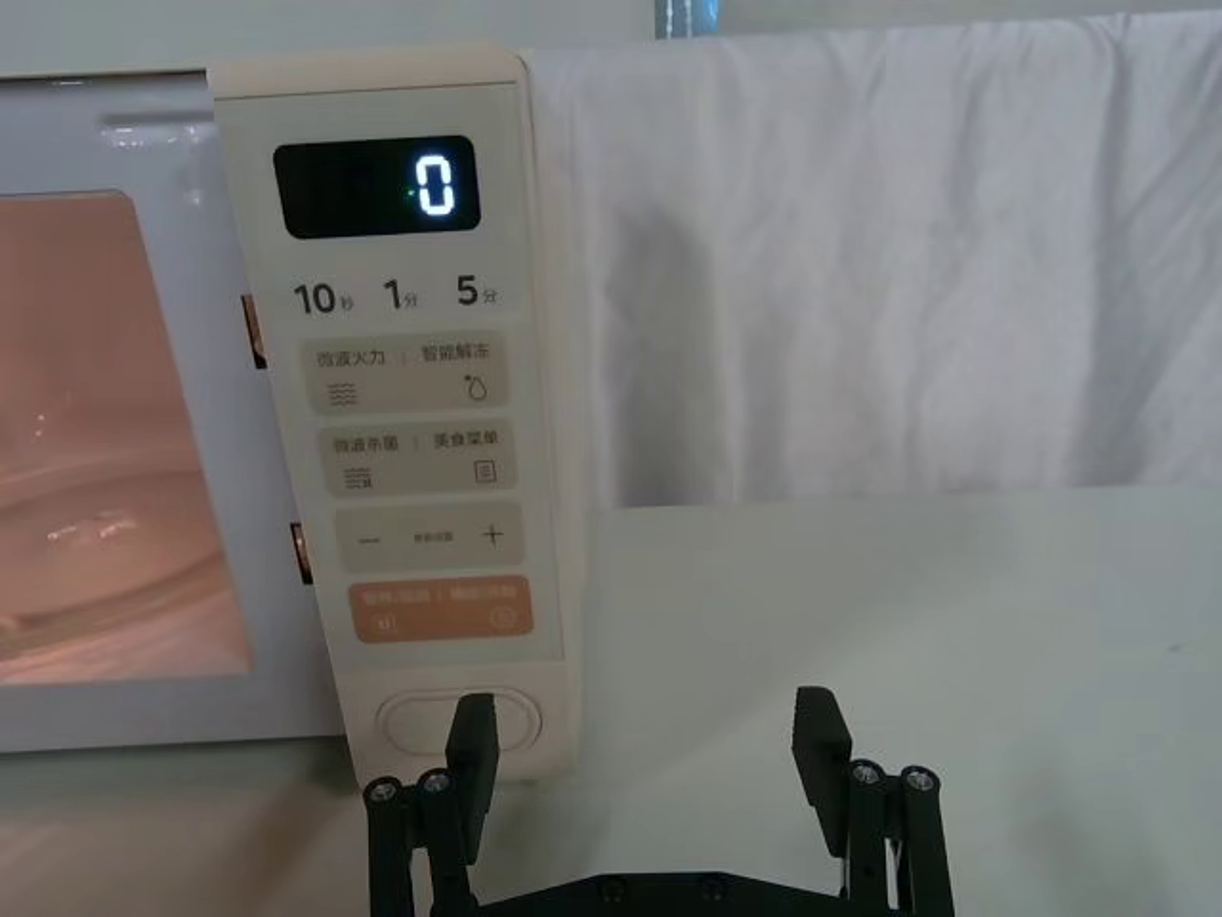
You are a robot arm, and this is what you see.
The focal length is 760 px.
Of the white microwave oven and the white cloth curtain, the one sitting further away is the white cloth curtain.
